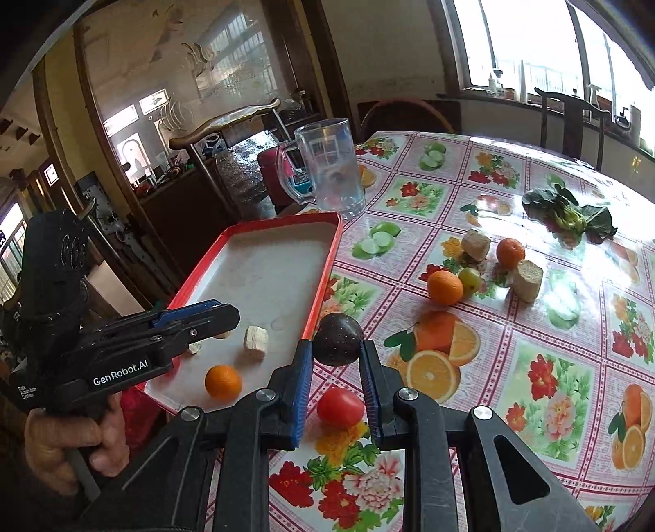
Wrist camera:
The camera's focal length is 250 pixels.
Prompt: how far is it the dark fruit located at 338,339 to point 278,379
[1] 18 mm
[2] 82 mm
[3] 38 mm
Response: 3

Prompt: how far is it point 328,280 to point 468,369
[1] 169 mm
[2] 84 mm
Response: 1

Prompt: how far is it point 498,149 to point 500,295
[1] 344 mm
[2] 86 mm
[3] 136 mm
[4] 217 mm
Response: 1

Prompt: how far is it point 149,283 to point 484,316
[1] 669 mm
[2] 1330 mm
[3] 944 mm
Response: 2

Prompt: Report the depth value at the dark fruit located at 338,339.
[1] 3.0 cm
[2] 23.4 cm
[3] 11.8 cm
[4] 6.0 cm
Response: 3

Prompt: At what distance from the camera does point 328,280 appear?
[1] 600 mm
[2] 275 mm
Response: 2

